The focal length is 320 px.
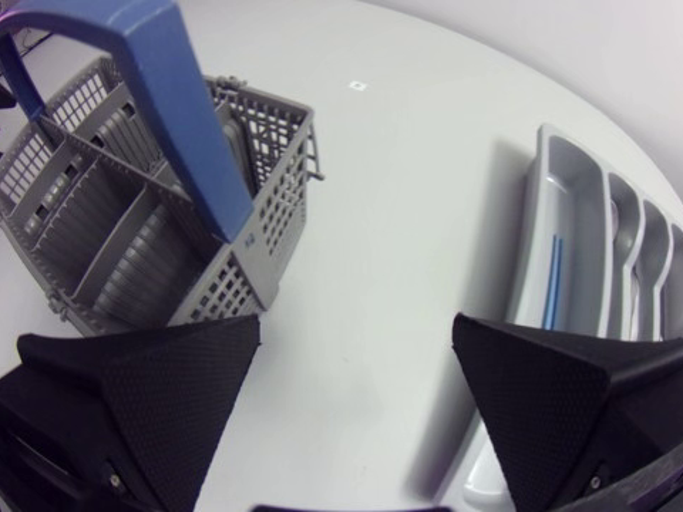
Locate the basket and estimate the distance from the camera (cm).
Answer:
[147, 214], 15.3 cm

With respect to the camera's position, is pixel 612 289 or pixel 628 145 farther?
pixel 628 145

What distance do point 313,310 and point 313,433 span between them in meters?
0.089

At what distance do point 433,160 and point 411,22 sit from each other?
1.064 ft

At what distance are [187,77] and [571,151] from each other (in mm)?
352

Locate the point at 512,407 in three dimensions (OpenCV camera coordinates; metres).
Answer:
(0.040, 0.037, 0.064)

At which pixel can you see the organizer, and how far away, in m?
[586, 214], 0.259 m

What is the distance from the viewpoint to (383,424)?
0.204m

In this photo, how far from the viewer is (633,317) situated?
24.1 centimetres

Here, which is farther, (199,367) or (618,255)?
(618,255)

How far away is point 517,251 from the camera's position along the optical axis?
26.8 cm

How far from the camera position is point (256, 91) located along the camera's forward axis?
158 mm

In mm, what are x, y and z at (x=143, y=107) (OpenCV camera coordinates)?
(-50, -36, 63)

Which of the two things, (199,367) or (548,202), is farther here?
(548,202)

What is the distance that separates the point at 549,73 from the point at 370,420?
0.601 m

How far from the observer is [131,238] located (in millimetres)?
147

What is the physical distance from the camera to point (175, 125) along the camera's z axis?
6.9cm

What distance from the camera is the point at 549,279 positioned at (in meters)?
0.257

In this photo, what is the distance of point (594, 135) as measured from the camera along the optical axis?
364mm
